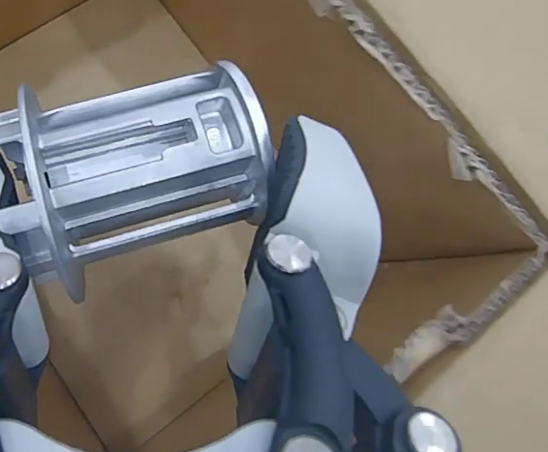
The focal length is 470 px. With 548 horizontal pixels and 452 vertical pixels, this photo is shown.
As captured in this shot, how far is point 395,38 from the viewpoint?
0.698ft

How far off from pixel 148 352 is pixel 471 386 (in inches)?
7.54

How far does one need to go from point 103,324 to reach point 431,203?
0.691ft

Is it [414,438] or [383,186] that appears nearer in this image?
[414,438]

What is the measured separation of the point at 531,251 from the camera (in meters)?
0.23

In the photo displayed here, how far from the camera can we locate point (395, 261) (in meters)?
0.33

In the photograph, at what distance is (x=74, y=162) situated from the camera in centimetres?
11.8

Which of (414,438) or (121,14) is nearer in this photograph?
(414,438)

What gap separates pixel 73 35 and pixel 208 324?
23.3 centimetres

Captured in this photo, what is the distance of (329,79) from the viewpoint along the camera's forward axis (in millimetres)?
258

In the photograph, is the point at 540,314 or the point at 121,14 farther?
the point at 121,14

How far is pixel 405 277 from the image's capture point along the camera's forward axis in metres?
0.30

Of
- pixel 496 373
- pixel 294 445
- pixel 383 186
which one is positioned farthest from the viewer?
pixel 383 186

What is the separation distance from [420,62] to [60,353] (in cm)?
26.8

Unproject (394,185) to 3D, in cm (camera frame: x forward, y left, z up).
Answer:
(27.7, -6.2, 1.9)

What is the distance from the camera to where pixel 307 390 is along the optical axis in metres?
0.08

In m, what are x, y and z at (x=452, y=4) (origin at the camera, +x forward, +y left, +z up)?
(0.216, -0.080, 0.096)

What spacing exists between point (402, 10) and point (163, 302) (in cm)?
22.9

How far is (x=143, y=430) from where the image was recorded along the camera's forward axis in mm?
311

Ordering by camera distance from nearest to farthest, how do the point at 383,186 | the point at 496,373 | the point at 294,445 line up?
the point at 294,445 < the point at 496,373 < the point at 383,186

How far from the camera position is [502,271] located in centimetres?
23.4

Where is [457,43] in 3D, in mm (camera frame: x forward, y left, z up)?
(216, -80, 77)

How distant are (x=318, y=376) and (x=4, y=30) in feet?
1.06
